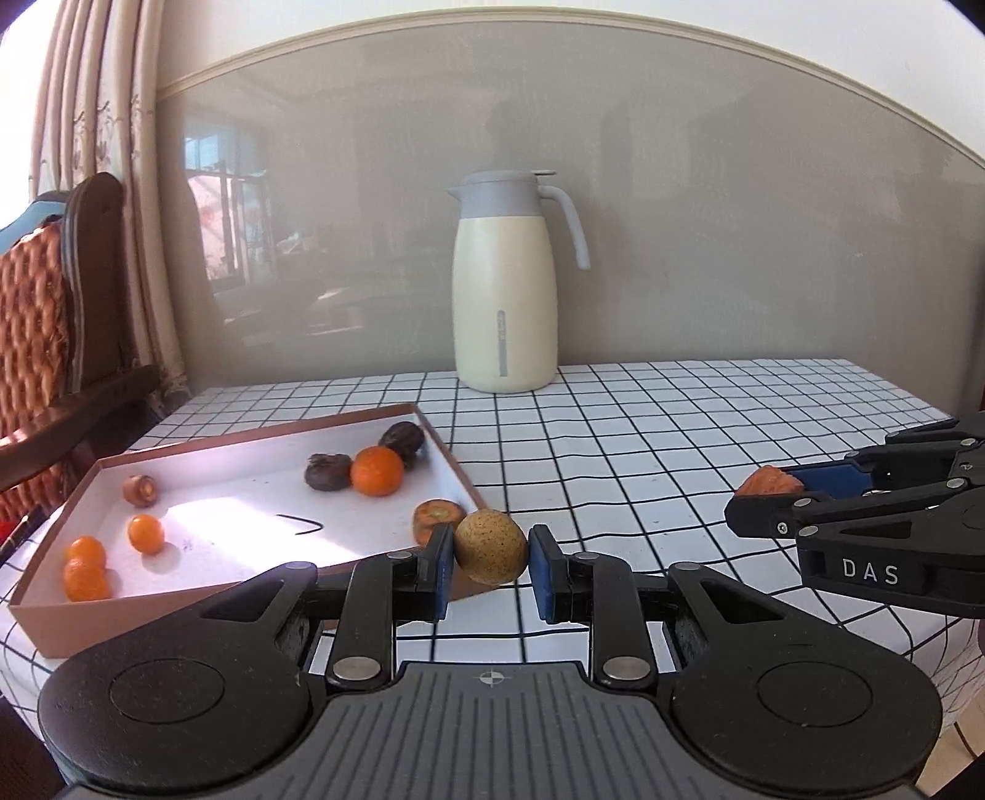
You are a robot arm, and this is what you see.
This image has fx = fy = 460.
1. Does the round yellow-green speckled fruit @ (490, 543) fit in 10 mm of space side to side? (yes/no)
No
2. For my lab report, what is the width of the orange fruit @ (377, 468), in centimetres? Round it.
Maybe 4 cm.
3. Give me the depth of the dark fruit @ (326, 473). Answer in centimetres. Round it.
Roughly 36 cm.
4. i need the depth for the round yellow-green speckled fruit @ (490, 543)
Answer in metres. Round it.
Roughly 0.14 m from the viewpoint.
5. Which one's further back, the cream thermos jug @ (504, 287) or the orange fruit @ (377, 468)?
It's the cream thermos jug.
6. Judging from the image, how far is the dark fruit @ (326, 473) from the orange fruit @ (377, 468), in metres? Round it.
0.05 m
